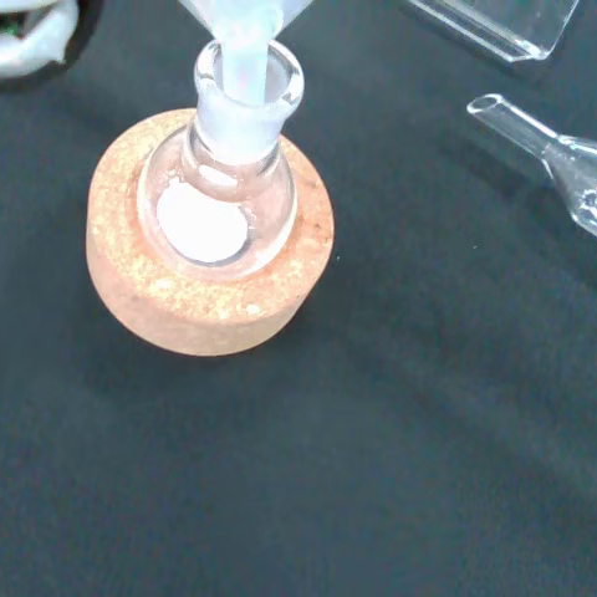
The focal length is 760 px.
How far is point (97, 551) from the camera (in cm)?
21.8
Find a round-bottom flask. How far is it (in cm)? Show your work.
Position in the image: (217, 205)
Edge pixels: (150, 156), (287, 164)
Span in pixels = sqrt((287 - 150)**2 + (164 - 156)**2) = 137 px
Actual span ~ 4.3 cm
Distance from the camera = focal length * actual span / span in pixels = 760 * 4.3 / 137 = 23.9 cm
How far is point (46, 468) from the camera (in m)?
0.225
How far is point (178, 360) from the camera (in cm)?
24.8
